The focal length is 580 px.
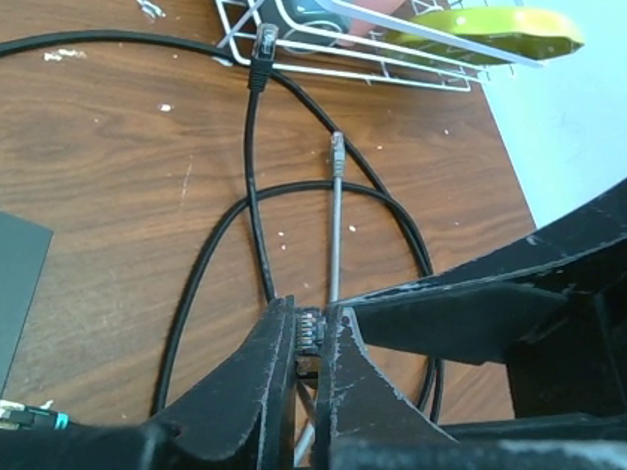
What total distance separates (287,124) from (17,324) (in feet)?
0.886

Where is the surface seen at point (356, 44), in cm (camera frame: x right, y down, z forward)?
(3.9, -17.5, 52.6)

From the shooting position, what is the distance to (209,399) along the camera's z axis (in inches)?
3.42

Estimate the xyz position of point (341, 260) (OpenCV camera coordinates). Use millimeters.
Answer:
(23, 20, 469)

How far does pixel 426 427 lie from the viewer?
76 millimetres

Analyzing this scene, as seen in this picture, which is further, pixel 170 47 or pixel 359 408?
pixel 170 47

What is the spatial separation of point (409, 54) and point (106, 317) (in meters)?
0.369

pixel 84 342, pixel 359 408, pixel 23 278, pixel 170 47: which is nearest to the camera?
pixel 359 408

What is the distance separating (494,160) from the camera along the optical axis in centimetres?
73.7

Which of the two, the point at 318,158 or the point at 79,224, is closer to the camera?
the point at 79,224

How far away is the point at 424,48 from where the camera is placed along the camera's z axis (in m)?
0.524

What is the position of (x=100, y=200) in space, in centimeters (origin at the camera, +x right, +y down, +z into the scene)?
(-12.3, -2.0, 34.4)

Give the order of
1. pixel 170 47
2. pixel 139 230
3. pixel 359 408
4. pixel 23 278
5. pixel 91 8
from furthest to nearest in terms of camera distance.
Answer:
1. pixel 170 47
2. pixel 91 8
3. pixel 139 230
4. pixel 23 278
5. pixel 359 408

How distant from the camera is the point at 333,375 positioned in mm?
97

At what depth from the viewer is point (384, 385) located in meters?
0.092

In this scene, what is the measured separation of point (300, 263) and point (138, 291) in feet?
0.439

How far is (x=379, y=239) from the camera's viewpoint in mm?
513

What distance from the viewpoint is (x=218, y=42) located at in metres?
0.451

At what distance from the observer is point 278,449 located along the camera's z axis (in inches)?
3.44

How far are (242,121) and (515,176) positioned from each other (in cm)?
45.9

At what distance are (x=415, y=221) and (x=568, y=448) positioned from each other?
53.8cm

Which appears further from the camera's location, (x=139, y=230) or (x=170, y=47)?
(x=170, y=47)

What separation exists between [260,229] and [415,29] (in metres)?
0.207
